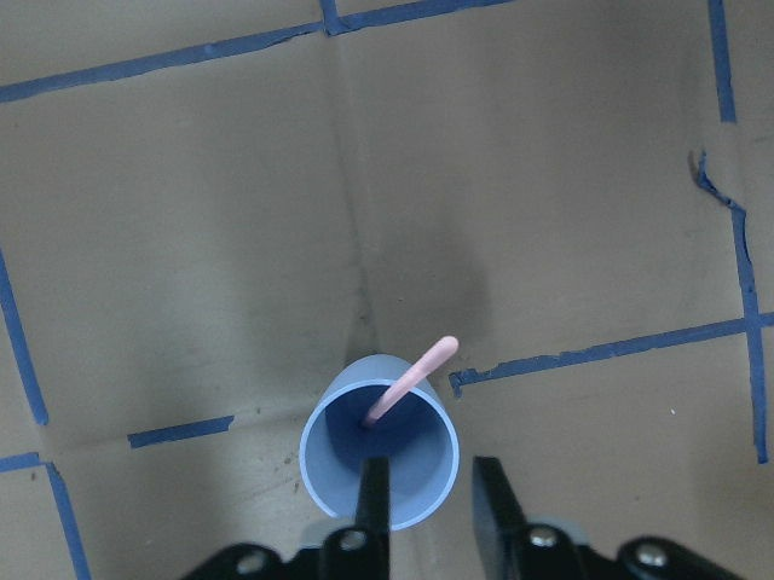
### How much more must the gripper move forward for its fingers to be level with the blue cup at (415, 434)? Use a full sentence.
Looking down the gripper's axis, the fingertips are behind the blue cup at (415, 434) by 7.8 in.

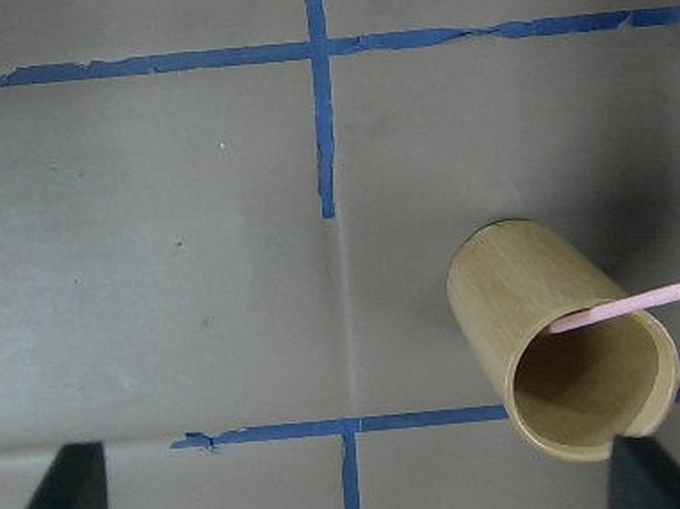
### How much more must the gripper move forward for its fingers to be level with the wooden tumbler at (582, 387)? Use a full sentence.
Looking down the gripper's axis, the fingertips are behind the wooden tumbler at (582, 387) by 10.6 in.

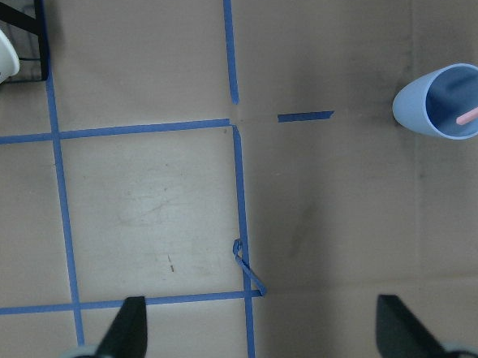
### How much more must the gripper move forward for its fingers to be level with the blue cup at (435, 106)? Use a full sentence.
Looking down the gripper's axis, the fingertips are behind the blue cup at (435, 106) by 13.2 in.

